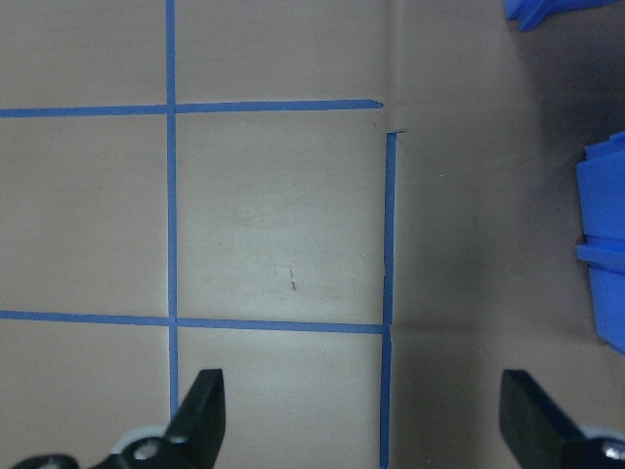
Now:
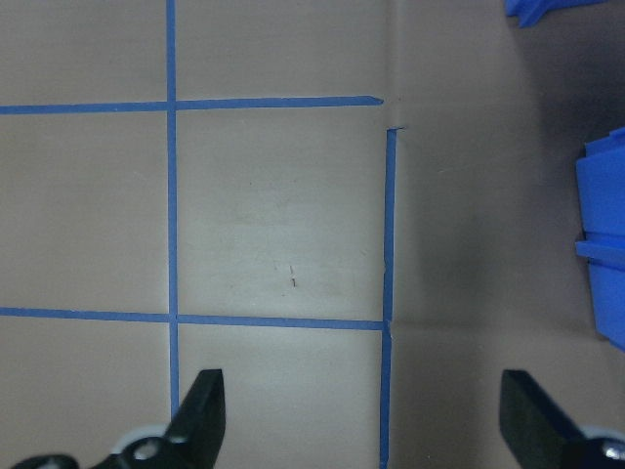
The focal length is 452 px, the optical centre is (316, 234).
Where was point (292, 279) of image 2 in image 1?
[292, 283]
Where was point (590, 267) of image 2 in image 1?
[590, 271]
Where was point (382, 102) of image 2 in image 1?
[382, 105]
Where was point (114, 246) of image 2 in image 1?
[114, 249]
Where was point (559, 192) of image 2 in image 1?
[559, 196]
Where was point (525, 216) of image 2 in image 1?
[525, 219]
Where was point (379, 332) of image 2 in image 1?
[379, 336]
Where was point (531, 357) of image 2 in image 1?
[531, 360]
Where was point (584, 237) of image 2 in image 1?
[585, 241]
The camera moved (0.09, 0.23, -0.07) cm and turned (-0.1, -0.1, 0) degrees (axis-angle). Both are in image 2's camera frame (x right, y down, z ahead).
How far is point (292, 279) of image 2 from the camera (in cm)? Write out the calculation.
In image 1: (292, 283)
Lens distortion: small
Without the rotation = (292, 283) rotated by (0.1, 0.1, 0) degrees = (293, 282)
Disparity in y = 282 − 279 = 3 px, too small to triangulate
Depth by eye ≈ 49.0 cm
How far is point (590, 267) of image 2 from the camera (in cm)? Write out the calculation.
In image 1: (590, 271)
Lens distortion: small
Without the rotation = (590, 271) rotated by (0.1, 0.1, 0) degrees = (591, 270)
Disparity in y = 270 − 267 = 3 px, too small to triangulate
Depth by eye ≈ 44.4 cm
